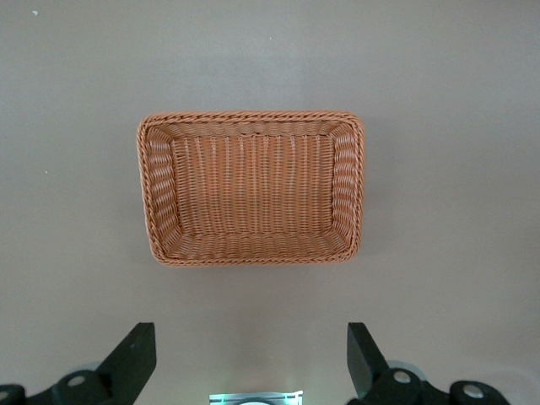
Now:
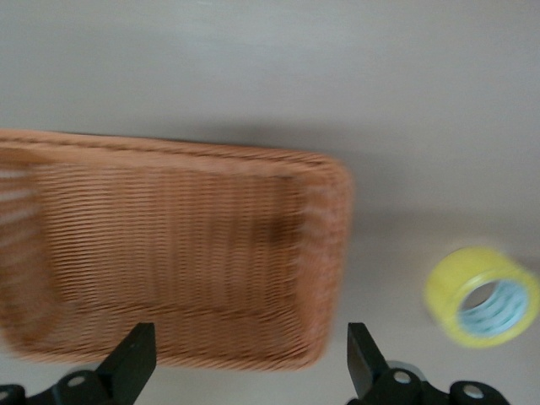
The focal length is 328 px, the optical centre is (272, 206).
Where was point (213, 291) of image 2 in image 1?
[281, 219]
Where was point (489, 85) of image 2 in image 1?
[442, 67]
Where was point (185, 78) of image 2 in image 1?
[262, 80]
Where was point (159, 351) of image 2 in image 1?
[252, 255]
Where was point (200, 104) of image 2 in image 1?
[271, 94]
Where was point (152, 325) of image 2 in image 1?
on the gripper
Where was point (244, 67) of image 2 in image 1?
[296, 70]
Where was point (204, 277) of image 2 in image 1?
[275, 208]
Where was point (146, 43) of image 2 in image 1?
[240, 62]
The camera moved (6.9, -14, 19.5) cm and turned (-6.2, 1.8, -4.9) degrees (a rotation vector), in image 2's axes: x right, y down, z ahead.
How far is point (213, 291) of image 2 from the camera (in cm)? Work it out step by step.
In image 1: (281, 219)
Lens distortion: small
Corrected for the turn = (281, 219) rotated by (6.2, -1.8, 4.9) degrees = (271, 184)
Parallax in y = 184 − 291 = -107 px
Pixels from centre = 184 − 206 = -22 px
Depth = (focal length × move down − pixels from centre × move ahead) ÷ parallax = (328 × (-14) − (-22) × 19.5) ÷ (-107) = (-4592 − (-429)) ÷ (-107) = -4163 ÷ (-107) = 38.9 cm
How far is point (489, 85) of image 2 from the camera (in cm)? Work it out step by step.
In image 1: (442, 67)
Lens distortion: small
Corrected for the turn = (442, 67) rotated by (6.2, -1.8, 4.9) degrees = (450, 41)
Parallax in y = 41 − 85 = -44 px
Pixels from centre = 41 − 206 = -165 px
Depth = (focal length × move down − pixels from centre × move ahead) ÷ parallax = (328 × (-14) − (-165) × 19.5) ÷ (-44) = (-4592 − (-3217.5)) ÷ (-44) = -1374.5 ÷ (-44) = 31.2 cm
